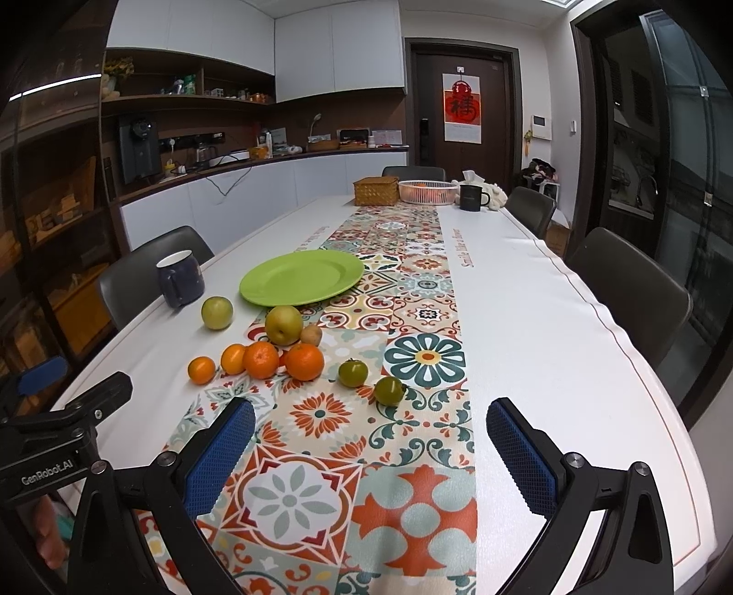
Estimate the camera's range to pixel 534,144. about 175.8 cm
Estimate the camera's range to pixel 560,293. about 43.1 cm
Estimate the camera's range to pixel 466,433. about 22.4 cm
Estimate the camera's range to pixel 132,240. about 76.4 cm
